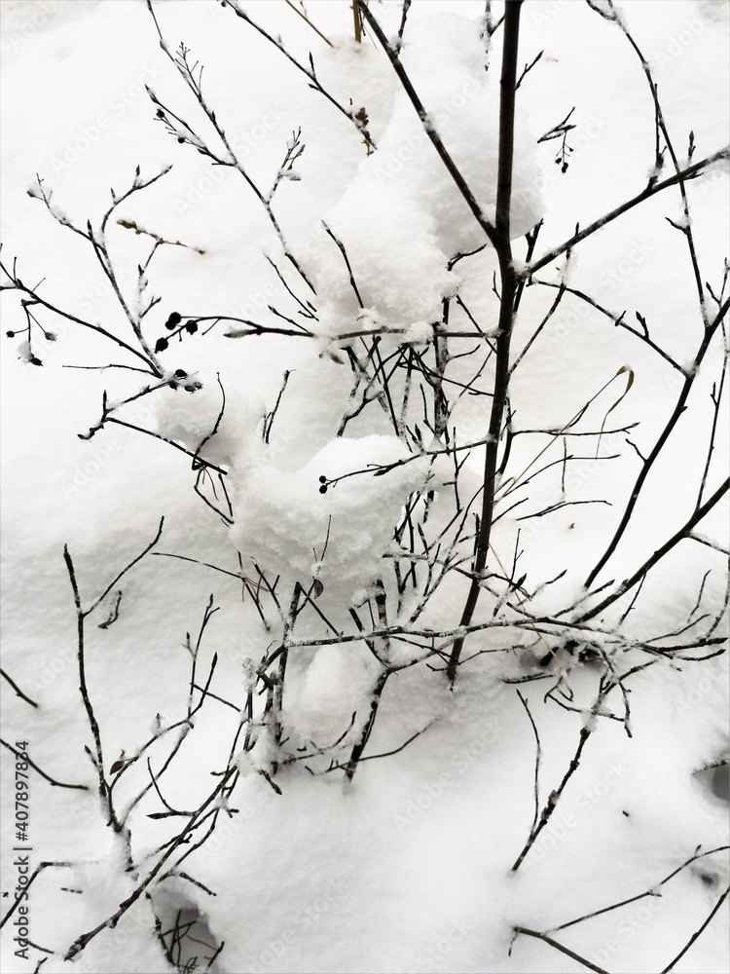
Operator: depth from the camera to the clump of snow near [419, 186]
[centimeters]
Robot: 66.3 cm, roughly.
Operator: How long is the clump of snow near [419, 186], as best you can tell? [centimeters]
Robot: Looks like 26.0 cm.
